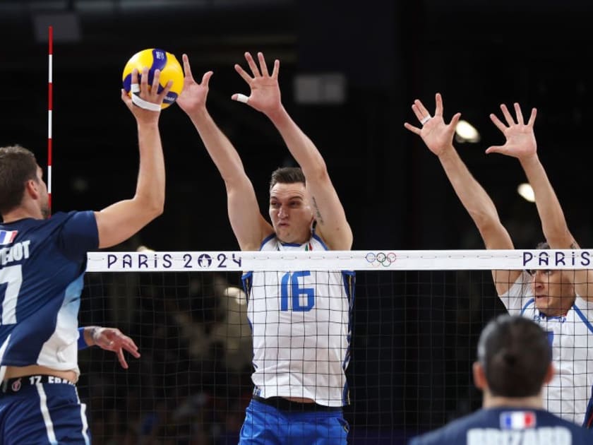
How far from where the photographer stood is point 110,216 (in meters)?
10.8

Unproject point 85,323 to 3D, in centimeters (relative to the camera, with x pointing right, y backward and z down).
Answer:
(-275, -2722, 131)

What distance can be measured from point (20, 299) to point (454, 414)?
16625 millimetres

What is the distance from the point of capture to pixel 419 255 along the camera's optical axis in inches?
561

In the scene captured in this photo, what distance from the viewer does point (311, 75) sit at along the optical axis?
28.8m

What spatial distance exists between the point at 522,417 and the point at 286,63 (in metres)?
22.4

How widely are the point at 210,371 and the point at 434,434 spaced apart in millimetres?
22166

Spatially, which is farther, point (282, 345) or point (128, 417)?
point (128, 417)

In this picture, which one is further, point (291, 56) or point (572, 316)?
point (291, 56)

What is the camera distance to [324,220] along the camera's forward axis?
14511mm

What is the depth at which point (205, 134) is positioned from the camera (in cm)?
1480

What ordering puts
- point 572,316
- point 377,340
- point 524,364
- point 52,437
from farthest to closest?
point 377,340 → point 572,316 → point 52,437 → point 524,364

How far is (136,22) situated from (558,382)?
16.8m

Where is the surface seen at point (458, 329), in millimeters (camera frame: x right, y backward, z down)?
(2134, -27653, 1409)

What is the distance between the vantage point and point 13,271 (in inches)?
423

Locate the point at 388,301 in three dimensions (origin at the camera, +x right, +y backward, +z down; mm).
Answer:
(1200, -27345, 1035)

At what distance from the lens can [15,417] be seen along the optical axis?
34.9 ft

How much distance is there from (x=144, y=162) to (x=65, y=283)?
750mm

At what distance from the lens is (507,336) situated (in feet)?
25.0

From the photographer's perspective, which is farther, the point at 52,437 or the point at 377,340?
the point at 377,340

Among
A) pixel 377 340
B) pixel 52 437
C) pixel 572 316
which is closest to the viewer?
pixel 52 437

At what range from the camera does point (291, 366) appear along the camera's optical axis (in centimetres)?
1399

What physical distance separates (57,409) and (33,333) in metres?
0.42
